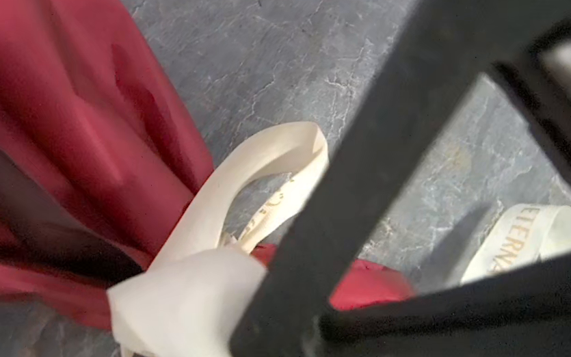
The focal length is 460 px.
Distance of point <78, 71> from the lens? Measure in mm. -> Approximately 180mm
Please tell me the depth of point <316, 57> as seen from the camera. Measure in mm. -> Approximately 312mm
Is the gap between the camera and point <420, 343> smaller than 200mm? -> Yep
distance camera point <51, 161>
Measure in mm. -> Approximately 177mm
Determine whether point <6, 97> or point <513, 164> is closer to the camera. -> Point <6, 97>
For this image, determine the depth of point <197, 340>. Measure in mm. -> Approximately 83mm
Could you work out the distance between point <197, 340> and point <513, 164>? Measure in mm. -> Approximately 287mm
